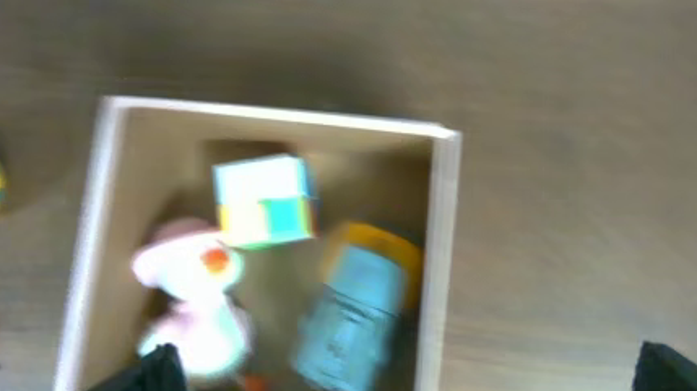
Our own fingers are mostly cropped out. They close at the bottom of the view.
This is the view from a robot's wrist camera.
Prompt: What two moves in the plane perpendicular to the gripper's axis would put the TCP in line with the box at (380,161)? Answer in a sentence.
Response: The alignment correction needed for the box at (380,161) in the gripper's frame is 1.3 cm to the left and 7.2 cm down.

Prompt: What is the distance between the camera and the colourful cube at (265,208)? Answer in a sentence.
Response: It's roughly 32.5 cm from the lens.

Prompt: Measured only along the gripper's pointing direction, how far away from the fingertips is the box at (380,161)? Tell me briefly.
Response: 28.0 cm along the approach axis.

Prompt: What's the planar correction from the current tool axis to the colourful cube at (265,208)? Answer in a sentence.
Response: Go 8.2 cm to the left and 7.8 cm down.

